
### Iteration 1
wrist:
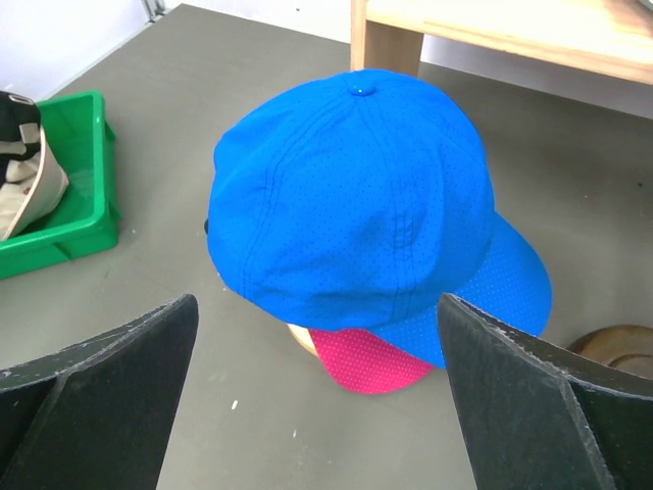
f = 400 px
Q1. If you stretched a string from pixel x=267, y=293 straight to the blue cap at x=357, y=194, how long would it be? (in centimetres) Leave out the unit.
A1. 7.9

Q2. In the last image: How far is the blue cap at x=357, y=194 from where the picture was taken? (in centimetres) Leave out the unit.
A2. 21.0


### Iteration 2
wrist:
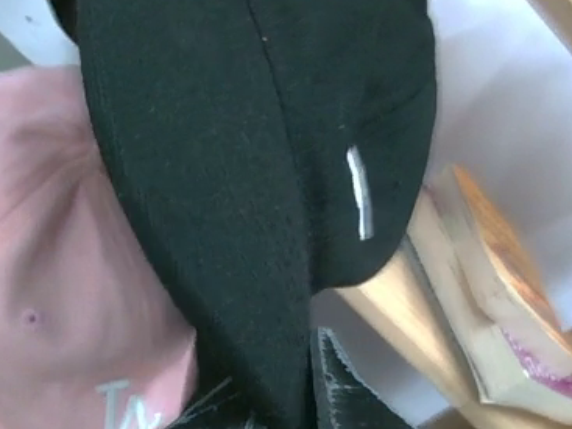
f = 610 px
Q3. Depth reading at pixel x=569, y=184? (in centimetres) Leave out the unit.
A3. 62.6

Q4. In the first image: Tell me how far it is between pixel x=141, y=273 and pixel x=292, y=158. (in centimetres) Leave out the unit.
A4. 31.2


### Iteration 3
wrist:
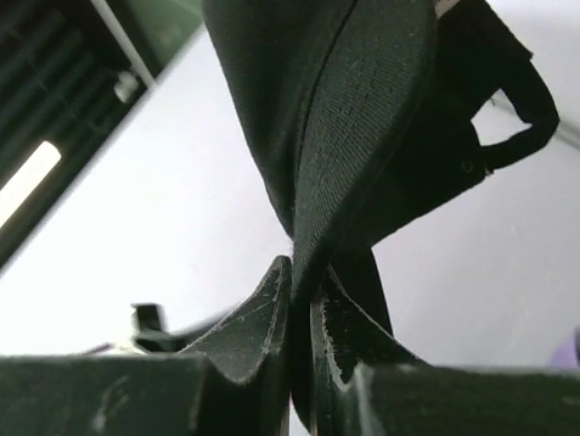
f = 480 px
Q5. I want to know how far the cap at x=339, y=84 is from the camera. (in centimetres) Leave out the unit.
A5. 12.3

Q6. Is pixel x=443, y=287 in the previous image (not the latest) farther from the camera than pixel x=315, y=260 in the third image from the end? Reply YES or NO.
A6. YES

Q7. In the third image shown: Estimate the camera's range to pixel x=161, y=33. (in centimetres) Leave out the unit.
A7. 208.6


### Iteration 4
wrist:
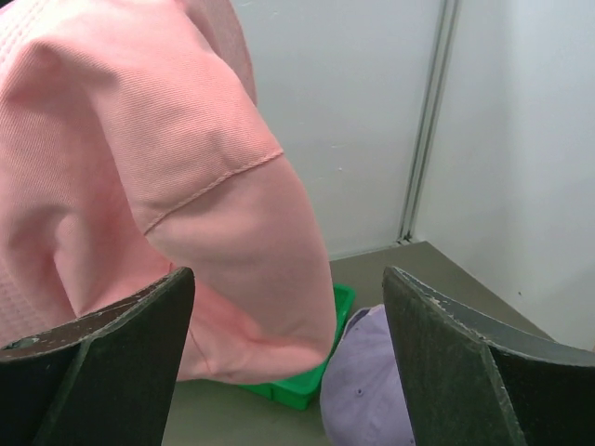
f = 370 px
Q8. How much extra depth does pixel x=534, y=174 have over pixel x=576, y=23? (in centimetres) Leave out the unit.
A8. 10.4

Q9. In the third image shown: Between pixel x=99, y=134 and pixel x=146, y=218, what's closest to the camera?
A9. pixel x=146, y=218

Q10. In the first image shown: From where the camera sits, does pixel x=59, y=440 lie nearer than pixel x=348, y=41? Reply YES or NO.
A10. YES

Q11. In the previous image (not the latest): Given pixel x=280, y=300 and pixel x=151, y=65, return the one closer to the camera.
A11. pixel x=280, y=300

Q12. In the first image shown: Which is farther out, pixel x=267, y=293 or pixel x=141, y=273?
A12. pixel x=141, y=273

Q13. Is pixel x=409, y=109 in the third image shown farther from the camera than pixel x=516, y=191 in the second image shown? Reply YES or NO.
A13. NO

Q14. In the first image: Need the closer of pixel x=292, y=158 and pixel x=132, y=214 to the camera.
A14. pixel x=292, y=158

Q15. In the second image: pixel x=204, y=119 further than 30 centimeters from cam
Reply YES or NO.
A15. NO

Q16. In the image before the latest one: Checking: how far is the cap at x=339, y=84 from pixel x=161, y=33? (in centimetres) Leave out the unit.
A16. 219.0

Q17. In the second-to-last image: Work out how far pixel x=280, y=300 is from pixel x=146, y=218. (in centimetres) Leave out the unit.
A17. 82.4

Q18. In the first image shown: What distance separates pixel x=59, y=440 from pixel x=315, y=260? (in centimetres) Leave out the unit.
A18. 15.6

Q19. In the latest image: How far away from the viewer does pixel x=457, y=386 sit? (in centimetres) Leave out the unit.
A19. 8.3

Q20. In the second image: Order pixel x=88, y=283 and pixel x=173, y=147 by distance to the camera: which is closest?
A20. pixel x=173, y=147

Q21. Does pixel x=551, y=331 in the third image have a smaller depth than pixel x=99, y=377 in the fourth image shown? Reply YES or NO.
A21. NO

